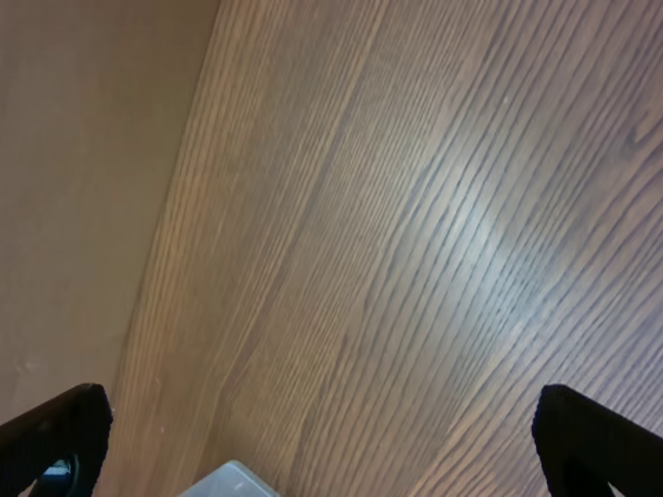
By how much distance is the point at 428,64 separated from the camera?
1.170 ft

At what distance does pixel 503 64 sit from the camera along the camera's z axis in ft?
1.094

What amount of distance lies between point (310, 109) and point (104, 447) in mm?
358

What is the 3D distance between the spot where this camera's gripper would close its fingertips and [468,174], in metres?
0.298

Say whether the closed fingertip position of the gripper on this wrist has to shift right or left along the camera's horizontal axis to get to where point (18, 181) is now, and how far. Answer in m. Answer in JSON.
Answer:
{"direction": "left", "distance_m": 0.246}

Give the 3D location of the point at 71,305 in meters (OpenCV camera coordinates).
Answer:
(-0.272, 0.060, 0.457)

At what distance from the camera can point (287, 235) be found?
1.434 feet

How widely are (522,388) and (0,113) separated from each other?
0.446 meters

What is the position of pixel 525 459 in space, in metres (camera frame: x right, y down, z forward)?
(0.158, 0.171, 0.368)

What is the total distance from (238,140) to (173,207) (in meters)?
0.117

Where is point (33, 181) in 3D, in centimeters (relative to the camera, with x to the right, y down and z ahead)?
(-24.5, -5.5, 35.7)

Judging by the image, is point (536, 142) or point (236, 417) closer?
point (536, 142)

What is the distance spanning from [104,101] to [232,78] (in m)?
0.124

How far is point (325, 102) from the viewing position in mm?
400

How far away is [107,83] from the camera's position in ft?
1.222

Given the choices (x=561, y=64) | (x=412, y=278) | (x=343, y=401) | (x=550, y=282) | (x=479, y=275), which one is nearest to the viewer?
(x=561, y=64)

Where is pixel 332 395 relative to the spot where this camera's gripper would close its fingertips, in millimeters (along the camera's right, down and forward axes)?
(4, 110, 347)

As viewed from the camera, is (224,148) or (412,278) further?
(224,148)

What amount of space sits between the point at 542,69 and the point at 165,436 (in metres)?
0.569

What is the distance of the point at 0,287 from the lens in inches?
14.78

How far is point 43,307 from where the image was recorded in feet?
1.396

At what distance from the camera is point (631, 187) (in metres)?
0.310

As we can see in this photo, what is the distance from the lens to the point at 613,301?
1.066 feet

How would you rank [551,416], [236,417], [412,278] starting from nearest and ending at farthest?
[551,416]
[412,278]
[236,417]

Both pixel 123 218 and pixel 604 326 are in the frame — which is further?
pixel 123 218

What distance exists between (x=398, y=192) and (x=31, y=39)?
298 mm

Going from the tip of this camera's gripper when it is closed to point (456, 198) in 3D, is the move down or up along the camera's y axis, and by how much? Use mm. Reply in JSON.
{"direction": "up", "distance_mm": 75}
